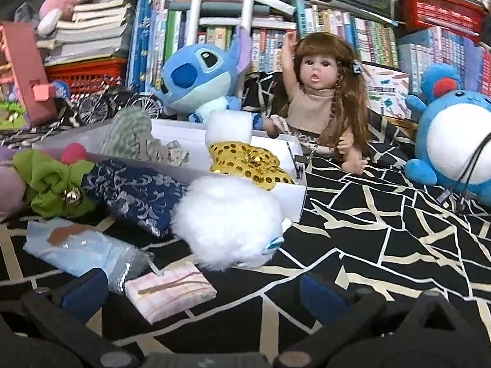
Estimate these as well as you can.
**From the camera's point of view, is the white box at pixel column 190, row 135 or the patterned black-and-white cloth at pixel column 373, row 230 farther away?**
The white box

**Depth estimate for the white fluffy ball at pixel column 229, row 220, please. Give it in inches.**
7.4 inches

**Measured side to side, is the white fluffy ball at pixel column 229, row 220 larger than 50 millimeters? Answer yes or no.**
Yes

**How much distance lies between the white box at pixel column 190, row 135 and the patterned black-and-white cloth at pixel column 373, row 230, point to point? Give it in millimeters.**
319 millimeters

